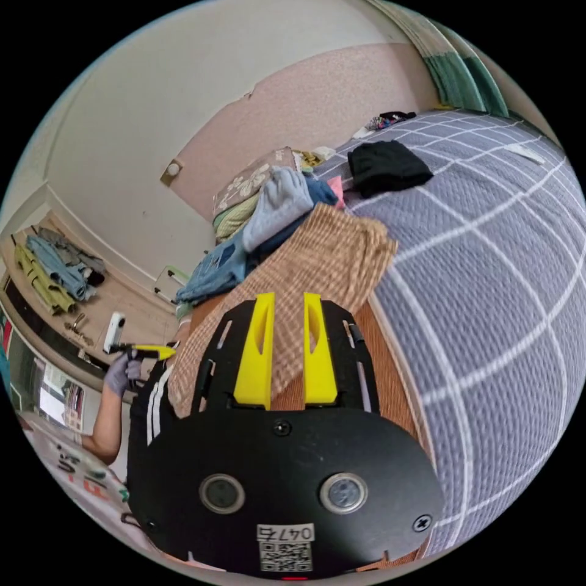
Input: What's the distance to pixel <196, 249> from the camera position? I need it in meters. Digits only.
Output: 1.190
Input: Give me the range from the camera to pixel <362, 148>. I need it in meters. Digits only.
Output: 0.407
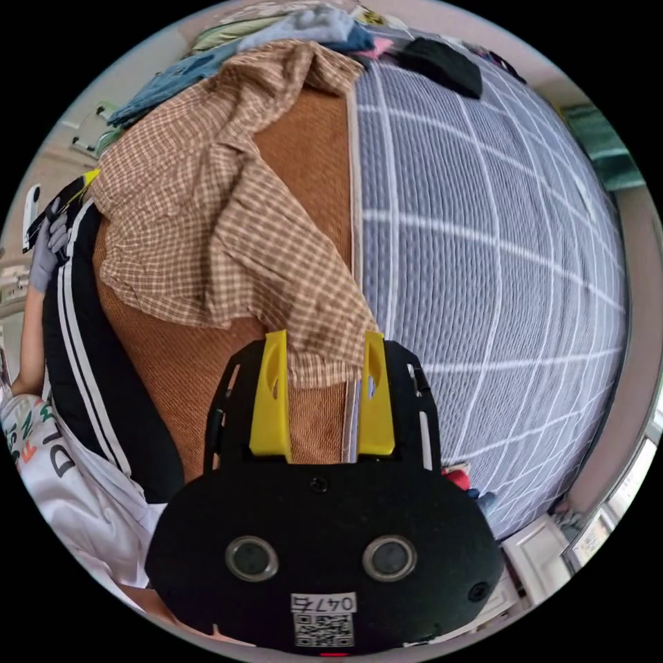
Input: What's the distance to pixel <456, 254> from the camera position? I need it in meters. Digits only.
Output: 0.208
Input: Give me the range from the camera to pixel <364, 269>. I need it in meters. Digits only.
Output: 0.213
